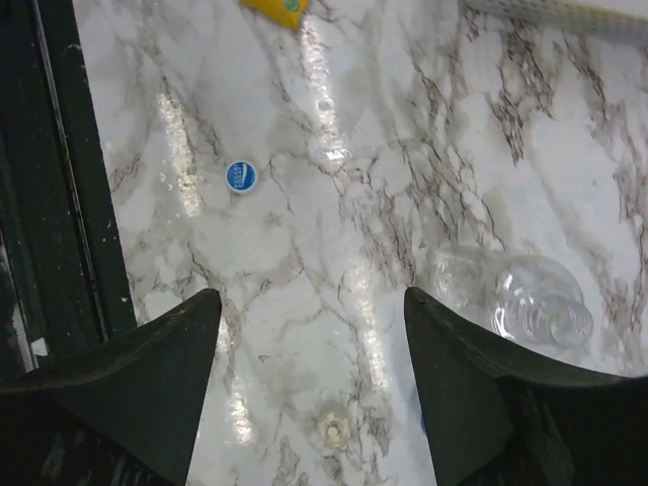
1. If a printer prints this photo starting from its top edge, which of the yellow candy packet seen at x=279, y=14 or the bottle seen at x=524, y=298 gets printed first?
the yellow candy packet
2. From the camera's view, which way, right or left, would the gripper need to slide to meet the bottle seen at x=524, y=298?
right
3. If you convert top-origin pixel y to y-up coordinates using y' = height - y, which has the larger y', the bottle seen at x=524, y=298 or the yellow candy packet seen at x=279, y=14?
the yellow candy packet
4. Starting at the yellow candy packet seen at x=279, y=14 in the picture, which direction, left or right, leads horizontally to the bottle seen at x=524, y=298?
right
